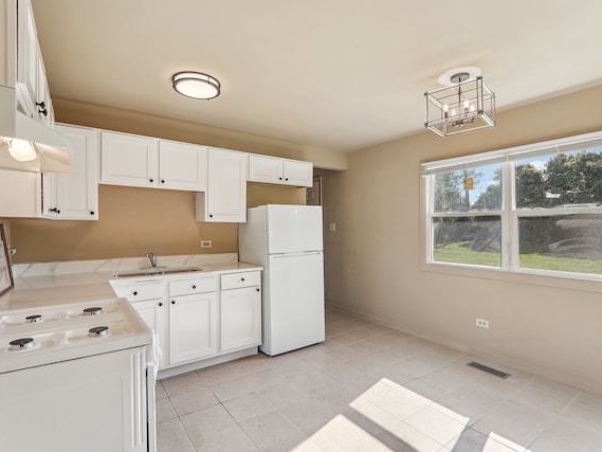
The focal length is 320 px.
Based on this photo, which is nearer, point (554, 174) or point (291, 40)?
point (291, 40)

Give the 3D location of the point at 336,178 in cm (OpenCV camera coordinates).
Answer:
(57, -75, 508)

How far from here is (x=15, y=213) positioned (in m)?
1.69

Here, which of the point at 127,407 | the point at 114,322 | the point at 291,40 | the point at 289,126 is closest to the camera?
the point at 127,407

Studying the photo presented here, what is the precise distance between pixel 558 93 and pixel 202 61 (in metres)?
2.90

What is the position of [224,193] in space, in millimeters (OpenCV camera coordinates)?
(-796, -343, 3353)

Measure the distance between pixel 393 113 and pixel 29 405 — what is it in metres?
3.31

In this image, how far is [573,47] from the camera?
2036 millimetres

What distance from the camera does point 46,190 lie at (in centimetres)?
200

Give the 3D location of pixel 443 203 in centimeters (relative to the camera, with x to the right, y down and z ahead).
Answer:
(166, -26, 375)

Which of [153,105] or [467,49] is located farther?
[153,105]

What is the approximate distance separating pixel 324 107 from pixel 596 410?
126 inches

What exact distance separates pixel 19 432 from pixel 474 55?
2.95 m

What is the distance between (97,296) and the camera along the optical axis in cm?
191

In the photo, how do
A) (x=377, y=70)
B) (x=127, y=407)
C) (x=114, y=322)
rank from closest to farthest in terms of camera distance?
1. (x=127, y=407)
2. (x=114, y=322)
3. (x=377, y=70)

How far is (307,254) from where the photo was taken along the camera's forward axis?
11.8 ft

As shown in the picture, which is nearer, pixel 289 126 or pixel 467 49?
pixel 467 49

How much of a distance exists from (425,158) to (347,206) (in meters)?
1.43

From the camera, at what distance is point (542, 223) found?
2952mm

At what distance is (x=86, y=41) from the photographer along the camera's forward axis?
1.95 m

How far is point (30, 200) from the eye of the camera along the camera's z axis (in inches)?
69.4

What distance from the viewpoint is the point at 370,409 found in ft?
7.74

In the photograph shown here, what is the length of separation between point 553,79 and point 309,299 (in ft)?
9.50
